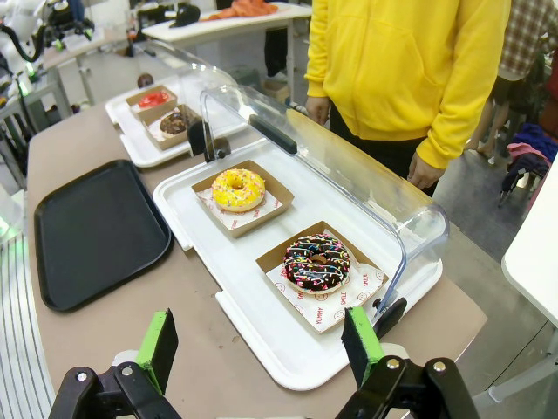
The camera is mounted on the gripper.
Input: Where along the depth axis is point <533, 225>, counting from the camera in inches? Just the number.
Output: 18.8
Input: checking depth order, point <213, 378> or point <145, 84> nearer the camera?
Output: point <213, 378>
Input: Who is nearer to the camera, point <23, 137> or point <540, 202>?
Output: point <540, 202>
